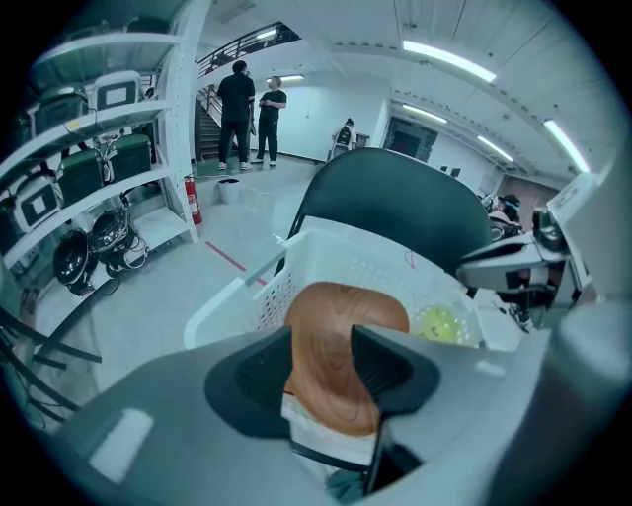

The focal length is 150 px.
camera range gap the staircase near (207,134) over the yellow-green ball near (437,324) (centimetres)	216.6
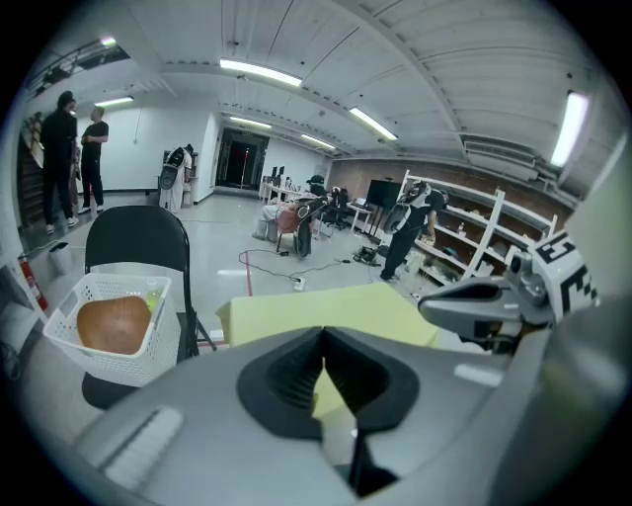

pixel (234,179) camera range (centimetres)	477.1
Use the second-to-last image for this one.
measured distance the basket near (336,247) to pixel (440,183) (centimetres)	25.6
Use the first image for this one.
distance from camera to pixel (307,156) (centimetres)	387.6
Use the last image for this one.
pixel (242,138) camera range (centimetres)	423.1
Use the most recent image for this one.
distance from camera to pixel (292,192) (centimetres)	310.8
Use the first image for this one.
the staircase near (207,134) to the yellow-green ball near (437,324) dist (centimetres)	449.8
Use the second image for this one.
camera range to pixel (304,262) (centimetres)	193.2
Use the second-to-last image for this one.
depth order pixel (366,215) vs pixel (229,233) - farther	pixel (229,233)
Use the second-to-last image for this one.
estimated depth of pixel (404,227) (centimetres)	28.1
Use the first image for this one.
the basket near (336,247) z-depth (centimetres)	27.1
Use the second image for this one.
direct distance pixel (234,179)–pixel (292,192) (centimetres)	340.0
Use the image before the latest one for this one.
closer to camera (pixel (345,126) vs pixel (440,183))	pixel (440,183)
